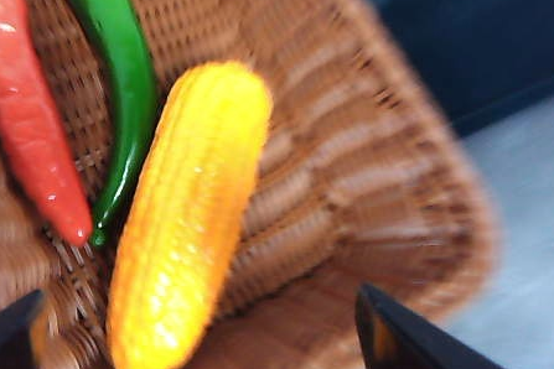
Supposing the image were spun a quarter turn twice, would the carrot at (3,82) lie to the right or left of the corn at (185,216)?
Right.
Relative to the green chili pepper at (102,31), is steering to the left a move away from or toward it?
Toward.
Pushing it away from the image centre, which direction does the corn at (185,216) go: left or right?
Left.
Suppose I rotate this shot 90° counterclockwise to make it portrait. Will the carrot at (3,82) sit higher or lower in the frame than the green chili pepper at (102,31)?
Lower.
